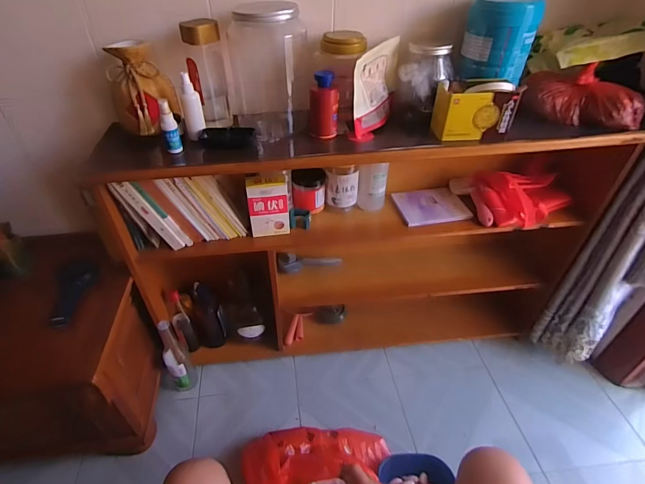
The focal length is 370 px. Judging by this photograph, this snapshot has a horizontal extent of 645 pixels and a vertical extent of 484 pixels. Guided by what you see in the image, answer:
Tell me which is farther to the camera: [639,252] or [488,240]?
[488,240]

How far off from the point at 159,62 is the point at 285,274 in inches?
26.04

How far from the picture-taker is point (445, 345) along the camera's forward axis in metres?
1.279

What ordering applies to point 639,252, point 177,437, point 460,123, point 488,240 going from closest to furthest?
1. point 460,123
2. point 639,252
3. point 177,437
4. point 488,240

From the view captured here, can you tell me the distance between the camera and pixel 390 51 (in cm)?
78.6

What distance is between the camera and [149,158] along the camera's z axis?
787mm

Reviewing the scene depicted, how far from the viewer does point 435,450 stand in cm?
102.9

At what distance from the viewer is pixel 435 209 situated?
97.1 centimetres

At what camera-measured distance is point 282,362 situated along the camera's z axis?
1.221 metres

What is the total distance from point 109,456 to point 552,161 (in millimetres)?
1416

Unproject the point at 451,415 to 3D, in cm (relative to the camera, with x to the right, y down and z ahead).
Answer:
(37.0, 50.7, 111.0)

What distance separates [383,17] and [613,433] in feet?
4.021

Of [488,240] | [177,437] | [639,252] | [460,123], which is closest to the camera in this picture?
[460,123]

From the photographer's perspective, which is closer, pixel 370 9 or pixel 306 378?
pixel 370 9

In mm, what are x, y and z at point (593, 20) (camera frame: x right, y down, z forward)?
(606, -500, 884)

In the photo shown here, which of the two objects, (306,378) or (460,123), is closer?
(460,123)

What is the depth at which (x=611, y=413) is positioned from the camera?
110.5 cm

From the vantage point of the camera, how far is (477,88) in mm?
724

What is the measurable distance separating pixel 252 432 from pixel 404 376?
500mm

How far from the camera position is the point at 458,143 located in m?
0.763

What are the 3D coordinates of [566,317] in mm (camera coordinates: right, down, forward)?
(689, 217, 1114)

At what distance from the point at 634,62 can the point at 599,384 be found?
0.878 metres

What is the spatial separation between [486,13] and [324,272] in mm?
760
